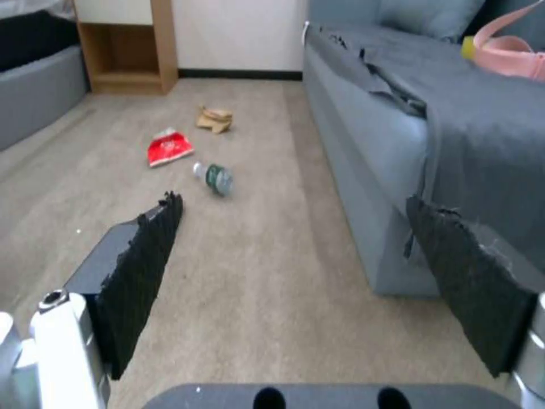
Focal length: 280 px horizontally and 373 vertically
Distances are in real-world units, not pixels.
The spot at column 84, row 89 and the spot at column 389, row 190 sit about 1.63 metres from each other.
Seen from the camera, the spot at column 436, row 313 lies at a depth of 0.56 metres.
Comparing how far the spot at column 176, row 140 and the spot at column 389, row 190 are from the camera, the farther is the spot at column 176, row 140.
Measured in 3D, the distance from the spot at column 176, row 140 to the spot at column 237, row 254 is 0.52 metres.
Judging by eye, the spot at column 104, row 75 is 1.52 metres from the camera.
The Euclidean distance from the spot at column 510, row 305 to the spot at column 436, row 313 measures 0.58 metres.
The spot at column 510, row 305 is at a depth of 0.08 metres.
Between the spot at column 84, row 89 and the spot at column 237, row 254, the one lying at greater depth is the spot at column 84, row 89.
